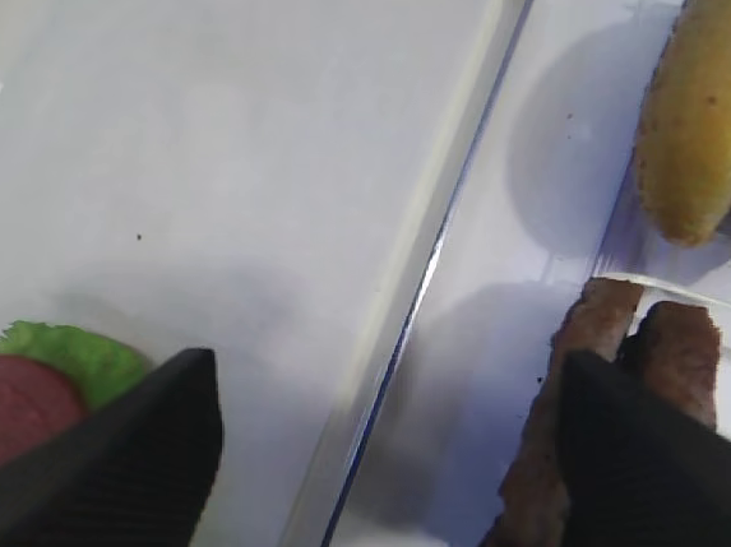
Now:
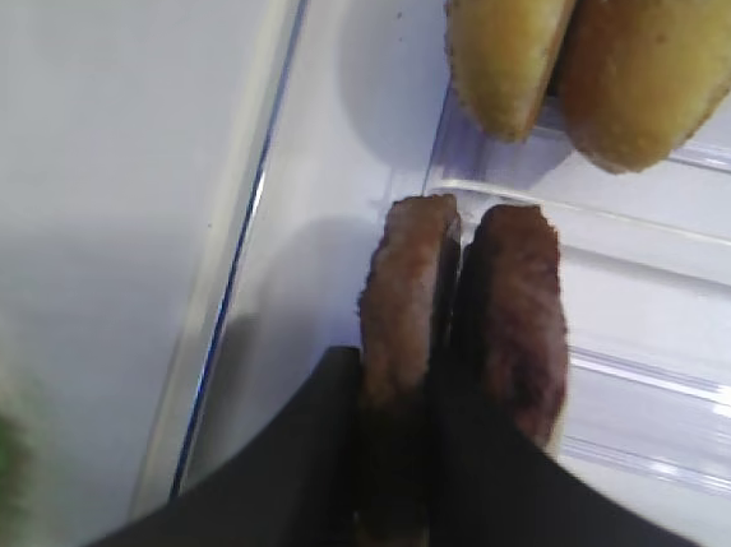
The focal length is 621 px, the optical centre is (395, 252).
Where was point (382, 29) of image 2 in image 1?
[553, 127]
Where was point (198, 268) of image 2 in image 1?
[366, 326]
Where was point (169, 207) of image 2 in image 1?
[346, 269]
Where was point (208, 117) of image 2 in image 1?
[389, 194]
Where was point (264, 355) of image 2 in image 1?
[417, 414]
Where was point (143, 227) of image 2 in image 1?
[322, 285]
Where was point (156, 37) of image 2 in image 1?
[352, 123]
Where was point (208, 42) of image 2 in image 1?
[396, 130]
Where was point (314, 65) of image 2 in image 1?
[487, 155]
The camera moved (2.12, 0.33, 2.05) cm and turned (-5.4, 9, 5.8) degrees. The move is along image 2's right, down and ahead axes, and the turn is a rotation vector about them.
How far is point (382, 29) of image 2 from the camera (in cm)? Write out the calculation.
In image 1: (553, 127)
Lens distortion: small
Corrected for the turn = (553, 127) rotated by (5.4, -9, -5.8) degrees = (439, 58)
Disparity in x = 439 − 382 = 57 px
Pixels from centre = 439 − 395 = 44 px
Depth = (focal length × move right − pixels from centre × move ahead) / disparity = (621 × 2.12 − 44 × 2.05) / 57 = (1316.52 − 90.2) / 57 = 1226.32 / 57 = 21.5 cm
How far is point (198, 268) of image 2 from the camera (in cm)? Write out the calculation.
In image 1: (366, 326)
Lens distortion: small
Corrected for the turn = (366, 326) rotated by (5.4, -9, -5.8) degrees = (272, 276)
Disparity in x = 272 − 198 = 74 px
Pixels from centre = 272 − 395 = -123 px
Depth = (focal length × move right − pixels from centre × move ahead) / disparity = (621 × 2.12 − (-123) × 2.05) / 74 = (1316.52 − (-252.15)) / 74 = 1568.67 / 74 = 21.2 cm
